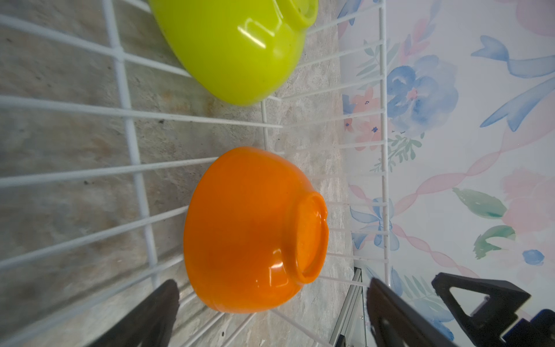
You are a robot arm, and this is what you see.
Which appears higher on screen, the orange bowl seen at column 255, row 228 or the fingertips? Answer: The orange bowl seen at column 255, row 228.
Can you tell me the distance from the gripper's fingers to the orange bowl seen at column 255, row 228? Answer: 2.9 cm.
